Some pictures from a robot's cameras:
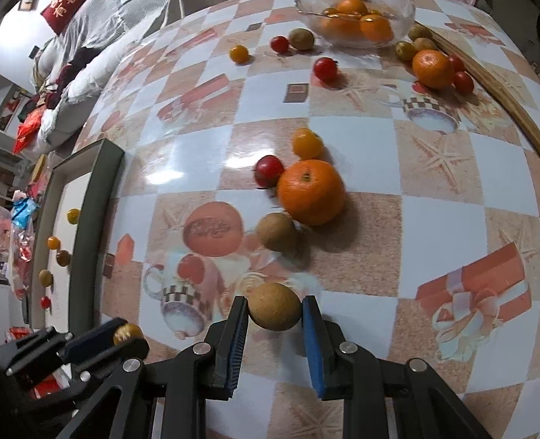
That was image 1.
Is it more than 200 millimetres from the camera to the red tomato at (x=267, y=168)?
No

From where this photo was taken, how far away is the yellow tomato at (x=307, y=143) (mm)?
146 millimetres

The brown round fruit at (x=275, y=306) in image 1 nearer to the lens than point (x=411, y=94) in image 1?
Yes

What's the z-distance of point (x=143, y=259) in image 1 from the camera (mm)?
187 millimetres

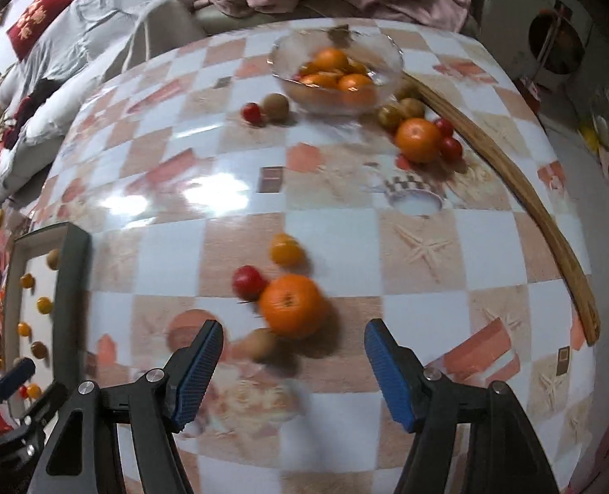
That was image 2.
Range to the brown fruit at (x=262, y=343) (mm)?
138 millimetres

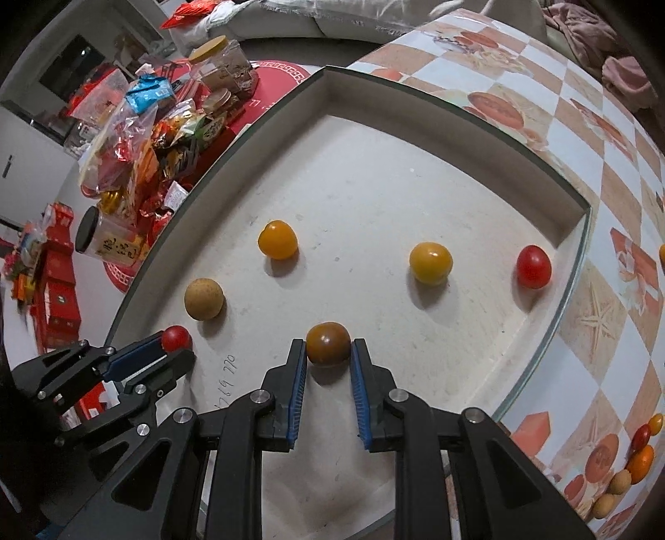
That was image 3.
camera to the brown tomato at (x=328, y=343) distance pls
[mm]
115 millimetres

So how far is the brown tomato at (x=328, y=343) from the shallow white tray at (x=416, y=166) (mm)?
120 millimetres

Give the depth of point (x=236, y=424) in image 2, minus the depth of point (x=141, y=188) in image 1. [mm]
-70 millimetres

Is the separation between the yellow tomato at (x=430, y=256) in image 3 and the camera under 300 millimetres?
Yes

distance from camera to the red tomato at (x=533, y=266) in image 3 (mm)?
100 millimetres

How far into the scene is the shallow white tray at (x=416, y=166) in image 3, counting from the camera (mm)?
144 millimetres

